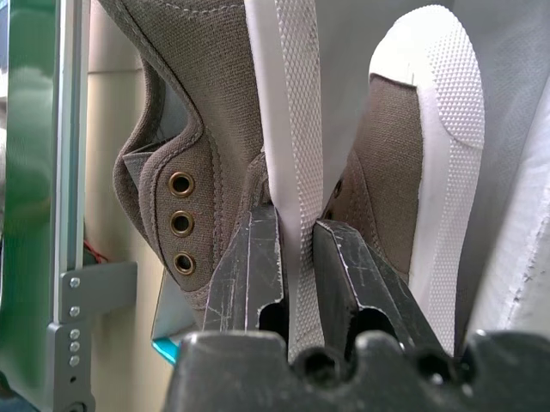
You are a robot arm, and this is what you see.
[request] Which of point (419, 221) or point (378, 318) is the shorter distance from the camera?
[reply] point (378, 318)
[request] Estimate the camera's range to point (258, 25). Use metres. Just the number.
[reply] 0.074
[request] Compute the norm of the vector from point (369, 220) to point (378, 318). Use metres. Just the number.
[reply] 0.069
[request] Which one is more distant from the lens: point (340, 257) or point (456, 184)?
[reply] point (456, 184)
